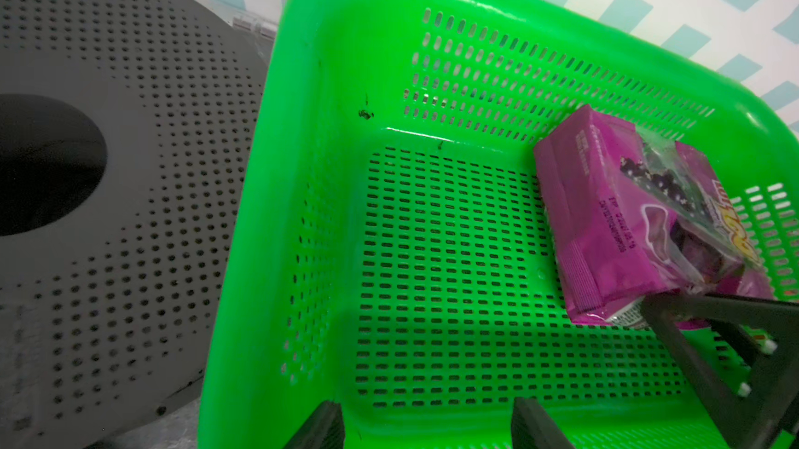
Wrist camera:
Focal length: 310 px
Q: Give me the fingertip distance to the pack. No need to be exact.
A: about 18 centimetres
